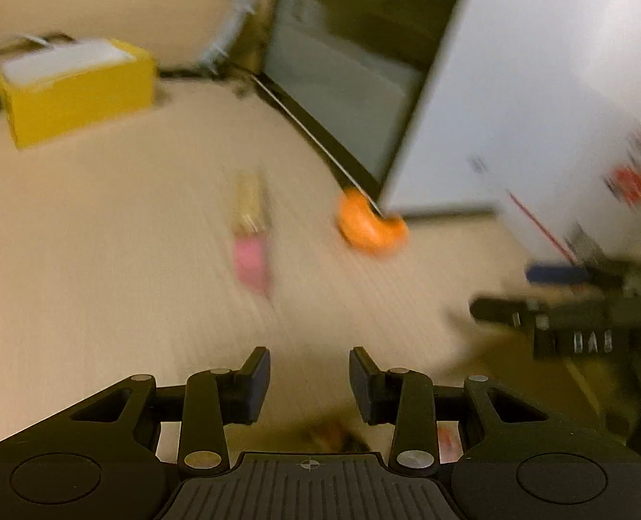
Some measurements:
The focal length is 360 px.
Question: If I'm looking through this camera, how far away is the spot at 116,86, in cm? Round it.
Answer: 35

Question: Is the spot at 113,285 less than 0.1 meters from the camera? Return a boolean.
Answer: false

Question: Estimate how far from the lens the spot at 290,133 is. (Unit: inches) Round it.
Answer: 18

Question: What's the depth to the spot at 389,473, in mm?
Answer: 58

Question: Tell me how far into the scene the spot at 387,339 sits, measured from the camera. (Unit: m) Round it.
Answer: 0.25

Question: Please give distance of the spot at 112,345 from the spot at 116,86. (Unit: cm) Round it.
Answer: 32

